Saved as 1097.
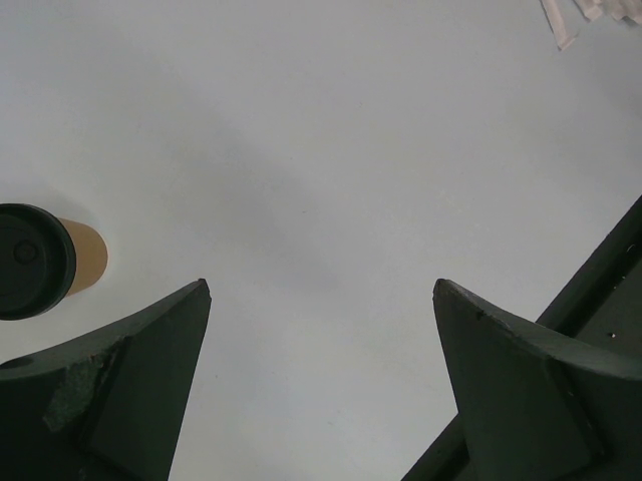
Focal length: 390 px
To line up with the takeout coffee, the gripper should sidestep left.
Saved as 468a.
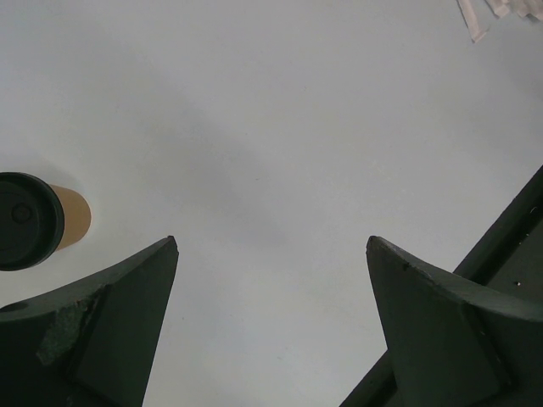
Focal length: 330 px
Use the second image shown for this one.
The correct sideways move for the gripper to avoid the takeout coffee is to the right.
